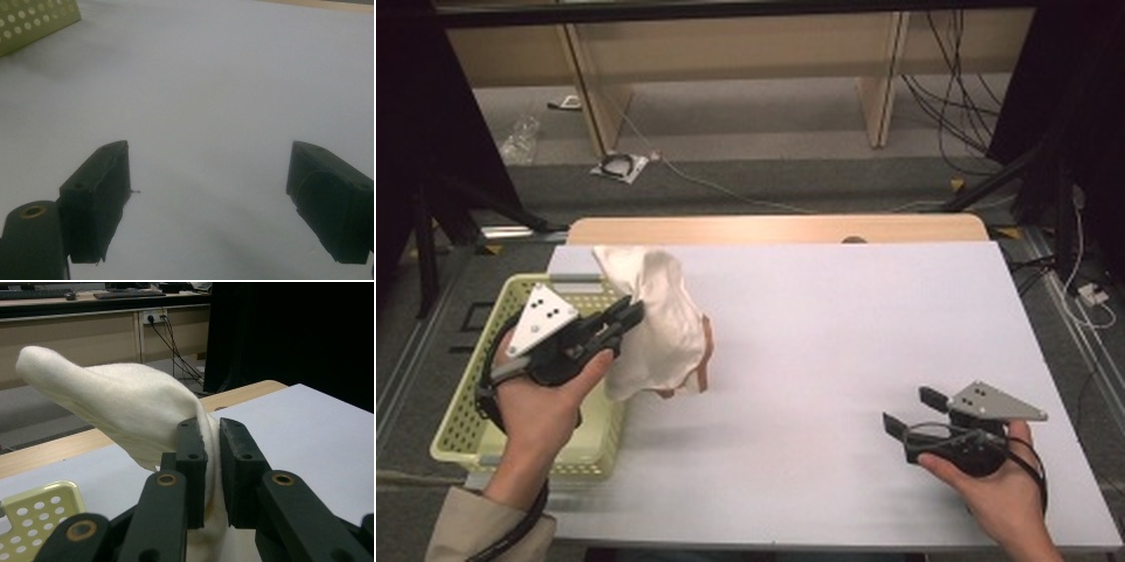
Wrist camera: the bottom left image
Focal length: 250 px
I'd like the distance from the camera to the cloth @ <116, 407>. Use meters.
0.103m.
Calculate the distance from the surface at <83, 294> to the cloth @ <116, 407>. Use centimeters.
178.5cm.
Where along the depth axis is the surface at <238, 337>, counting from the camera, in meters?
1.456m.
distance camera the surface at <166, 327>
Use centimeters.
171.2cm.
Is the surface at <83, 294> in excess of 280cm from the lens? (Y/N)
N.
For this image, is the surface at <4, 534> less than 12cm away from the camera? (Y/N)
N.
